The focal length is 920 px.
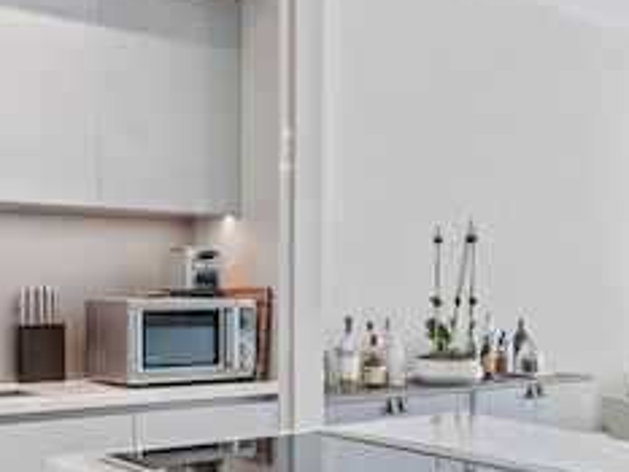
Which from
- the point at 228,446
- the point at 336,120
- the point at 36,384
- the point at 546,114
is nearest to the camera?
the point at 228,446

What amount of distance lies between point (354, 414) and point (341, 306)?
2.21 feet

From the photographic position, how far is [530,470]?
4.54 ft

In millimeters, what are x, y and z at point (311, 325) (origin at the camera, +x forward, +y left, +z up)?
(3131, 10, -309)

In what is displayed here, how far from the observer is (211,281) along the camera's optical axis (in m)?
3.12

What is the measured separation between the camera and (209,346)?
2959 mm

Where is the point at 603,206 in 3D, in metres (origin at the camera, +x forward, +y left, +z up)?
(5.20, -1.62, 0.16)

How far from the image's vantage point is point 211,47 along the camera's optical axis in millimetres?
3222

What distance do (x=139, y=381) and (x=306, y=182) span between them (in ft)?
2.88

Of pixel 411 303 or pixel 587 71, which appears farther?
pixel 587 71

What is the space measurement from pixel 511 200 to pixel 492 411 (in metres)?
1.28

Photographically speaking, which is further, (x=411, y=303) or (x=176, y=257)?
(x=411, y=303)

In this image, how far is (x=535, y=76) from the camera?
4910 millimetres

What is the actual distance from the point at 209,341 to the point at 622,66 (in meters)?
3.45

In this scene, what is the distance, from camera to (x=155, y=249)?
335 cm

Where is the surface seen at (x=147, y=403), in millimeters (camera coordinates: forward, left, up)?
(2737, 507, -508)

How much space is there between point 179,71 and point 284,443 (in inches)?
71.7

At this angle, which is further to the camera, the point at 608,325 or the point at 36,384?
the point at 608,325

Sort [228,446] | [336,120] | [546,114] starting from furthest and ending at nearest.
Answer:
[546,114]
[336,120]
[228,446]

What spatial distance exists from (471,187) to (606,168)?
1102 millimetres

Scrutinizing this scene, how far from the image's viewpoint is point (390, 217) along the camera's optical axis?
4.23 meters

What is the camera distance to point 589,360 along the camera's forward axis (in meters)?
5.01

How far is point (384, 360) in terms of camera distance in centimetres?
402
